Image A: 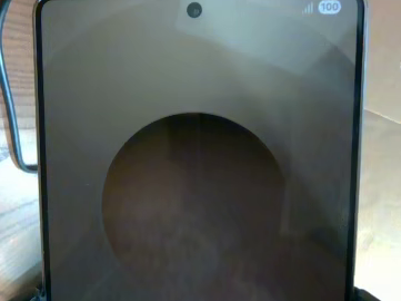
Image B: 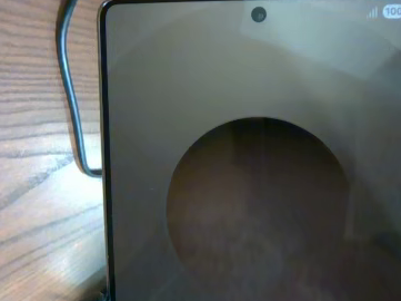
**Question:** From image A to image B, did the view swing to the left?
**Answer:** yes

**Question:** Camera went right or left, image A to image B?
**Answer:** left

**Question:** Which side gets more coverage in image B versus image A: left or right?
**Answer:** left

